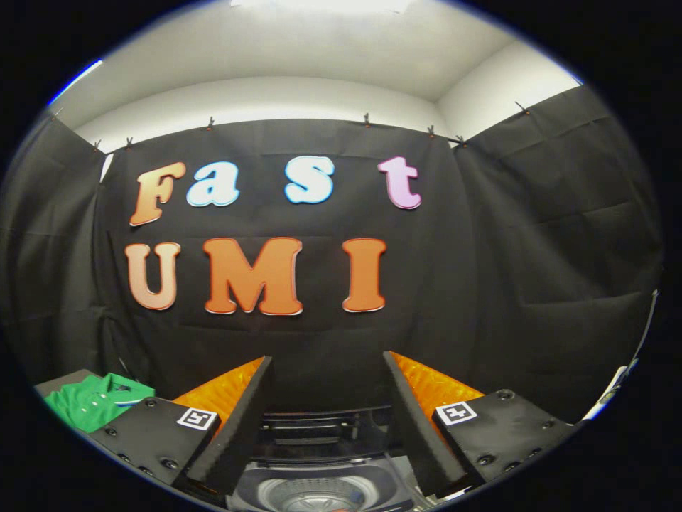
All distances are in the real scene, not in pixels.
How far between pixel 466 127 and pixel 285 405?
8.732ft

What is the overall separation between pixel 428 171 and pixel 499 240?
1.830 ft

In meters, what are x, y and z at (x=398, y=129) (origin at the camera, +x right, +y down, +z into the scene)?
(0.363, -0.882, 1.196)

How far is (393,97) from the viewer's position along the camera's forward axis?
177.8 centimetres

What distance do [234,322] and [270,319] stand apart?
0.148m

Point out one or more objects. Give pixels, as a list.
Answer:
- green polo shirt (94, 399)
- washing machine (321, 491)

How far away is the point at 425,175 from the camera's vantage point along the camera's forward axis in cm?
112.5

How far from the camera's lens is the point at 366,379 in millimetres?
841

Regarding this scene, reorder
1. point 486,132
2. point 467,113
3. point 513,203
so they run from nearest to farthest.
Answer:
point 513,203 → point 486,132 → point 467,113

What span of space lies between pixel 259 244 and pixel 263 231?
66 mm

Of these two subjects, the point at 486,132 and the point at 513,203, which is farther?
the point at 486,132

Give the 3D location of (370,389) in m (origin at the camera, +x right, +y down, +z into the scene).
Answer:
(0.135, 0.648, 0.837)

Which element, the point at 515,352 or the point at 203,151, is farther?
the point at 203,151

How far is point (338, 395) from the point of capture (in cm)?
81.7

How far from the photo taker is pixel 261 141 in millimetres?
1016

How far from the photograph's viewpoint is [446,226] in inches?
41.53

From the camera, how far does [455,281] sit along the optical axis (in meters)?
0.984

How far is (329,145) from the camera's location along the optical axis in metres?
1.067
